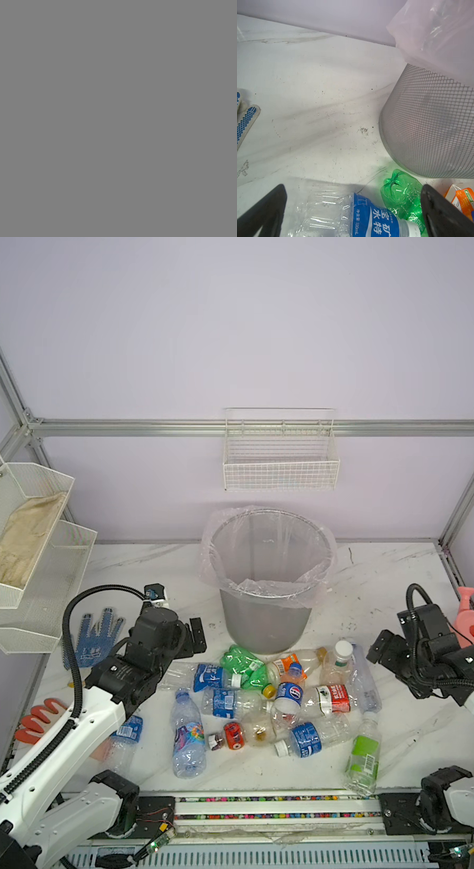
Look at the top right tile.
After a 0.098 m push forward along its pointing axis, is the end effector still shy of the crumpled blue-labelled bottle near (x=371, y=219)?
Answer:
no
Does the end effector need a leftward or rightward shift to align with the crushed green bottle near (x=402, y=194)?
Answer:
right
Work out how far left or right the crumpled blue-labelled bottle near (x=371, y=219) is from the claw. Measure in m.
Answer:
0.03 m right
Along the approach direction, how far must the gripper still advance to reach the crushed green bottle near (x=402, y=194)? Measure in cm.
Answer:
9 cm
